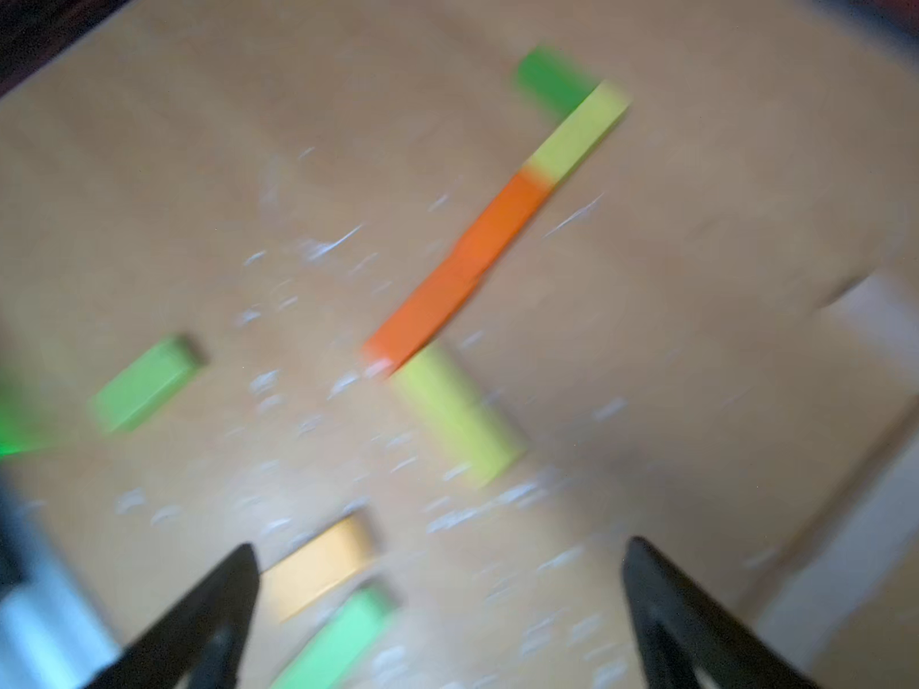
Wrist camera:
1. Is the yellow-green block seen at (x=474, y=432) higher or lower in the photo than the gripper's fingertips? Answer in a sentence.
The yellow-green block seen at (x=474, y=432) is higher in the photo.
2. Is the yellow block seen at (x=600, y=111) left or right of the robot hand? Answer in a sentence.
To line up with the yellow block seen at (x=600, y=111), the gripper must shift right.
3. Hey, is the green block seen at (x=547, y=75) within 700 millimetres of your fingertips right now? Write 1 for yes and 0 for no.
1
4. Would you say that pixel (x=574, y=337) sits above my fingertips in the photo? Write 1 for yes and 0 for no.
1.
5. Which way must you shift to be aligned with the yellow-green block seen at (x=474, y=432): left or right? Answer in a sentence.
Aligning the TCP with the yellow-green block seen at (x=474, y=432) requires a shift to the right.
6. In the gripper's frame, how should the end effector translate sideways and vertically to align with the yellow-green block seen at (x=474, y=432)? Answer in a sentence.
In the tool frame, pointing the fingers straight at the yellow-green block seen at (x=474, y=432) calls for a shift of 27 millimetres right and 78 millimetres down.
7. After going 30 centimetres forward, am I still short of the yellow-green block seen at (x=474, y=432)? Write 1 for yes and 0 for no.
0
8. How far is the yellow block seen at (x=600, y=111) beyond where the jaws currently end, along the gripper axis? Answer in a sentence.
Projected onto the approach axis, the distance from the fingertips to the yellow block seen at (x=600, y=111) comes to 281 millimetres.
